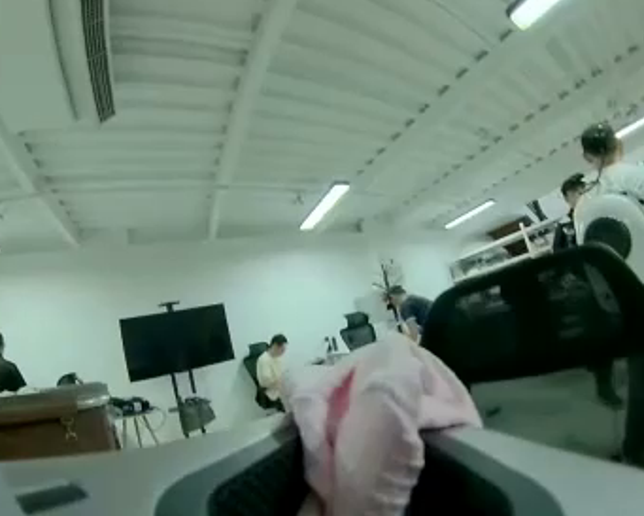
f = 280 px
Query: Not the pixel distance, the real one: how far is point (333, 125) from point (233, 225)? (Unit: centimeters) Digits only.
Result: 237
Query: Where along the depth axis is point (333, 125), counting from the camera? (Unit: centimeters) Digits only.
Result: 263
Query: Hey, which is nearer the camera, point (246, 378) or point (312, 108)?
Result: point (312, 108)
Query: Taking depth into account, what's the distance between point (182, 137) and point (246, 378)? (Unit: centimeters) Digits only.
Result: 303
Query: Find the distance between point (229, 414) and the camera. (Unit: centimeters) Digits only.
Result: 348
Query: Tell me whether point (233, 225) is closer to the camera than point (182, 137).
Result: no
